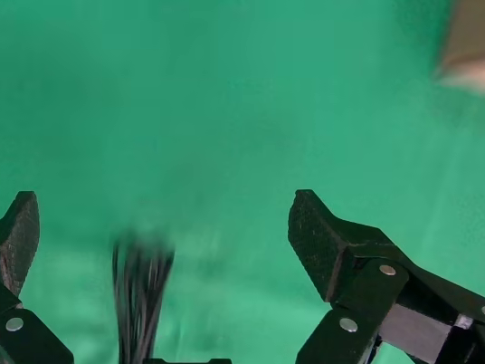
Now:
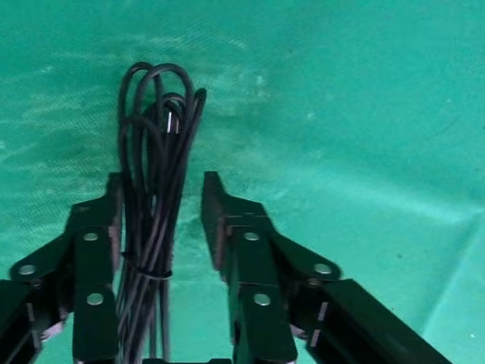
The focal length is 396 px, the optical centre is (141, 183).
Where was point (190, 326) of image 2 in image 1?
out of view
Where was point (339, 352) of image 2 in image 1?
on the gripper
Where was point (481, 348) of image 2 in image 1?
out of view
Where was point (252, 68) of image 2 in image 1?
[193, 242]
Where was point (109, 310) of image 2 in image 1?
on the gripper
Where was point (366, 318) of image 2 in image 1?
on the gripper
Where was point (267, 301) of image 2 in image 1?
on the gripper
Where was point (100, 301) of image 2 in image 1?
on the gripper
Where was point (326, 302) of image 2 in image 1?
on the gripper
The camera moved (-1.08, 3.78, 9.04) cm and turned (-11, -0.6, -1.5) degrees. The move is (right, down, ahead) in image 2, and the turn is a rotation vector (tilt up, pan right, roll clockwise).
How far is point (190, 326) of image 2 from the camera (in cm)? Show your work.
Same point in image 1: out of view, so can't triangulate
Depth ≈ 20.1 cm
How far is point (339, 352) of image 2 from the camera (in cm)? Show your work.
Same point in image 1: it moves with the camera, so can't triangulate
Depth ≈ 10.4 cm
